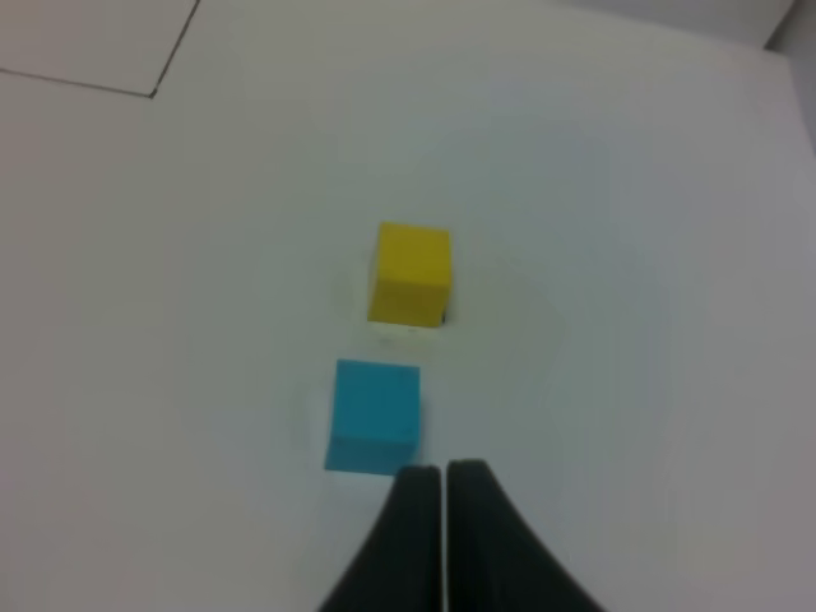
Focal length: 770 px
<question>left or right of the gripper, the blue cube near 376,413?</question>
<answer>left</answer>
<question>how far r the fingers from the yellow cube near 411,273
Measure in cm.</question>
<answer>29.1 cm</answer>
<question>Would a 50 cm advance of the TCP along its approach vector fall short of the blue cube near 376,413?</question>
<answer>no</answer>
